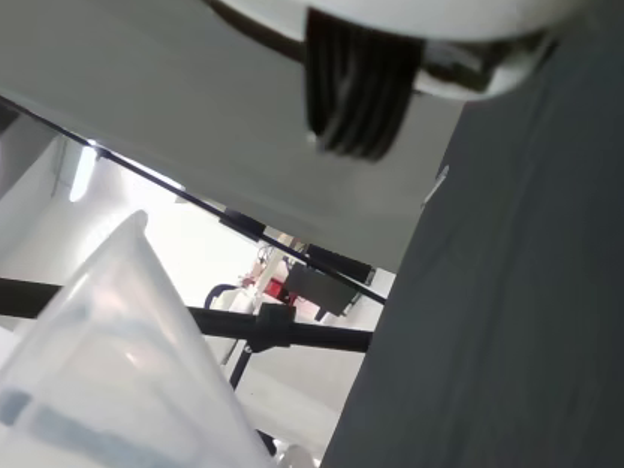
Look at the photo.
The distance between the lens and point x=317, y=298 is 487 cm.
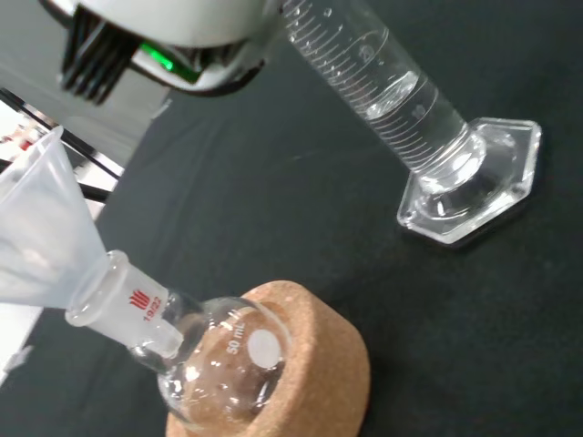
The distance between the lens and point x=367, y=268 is 24 cm.
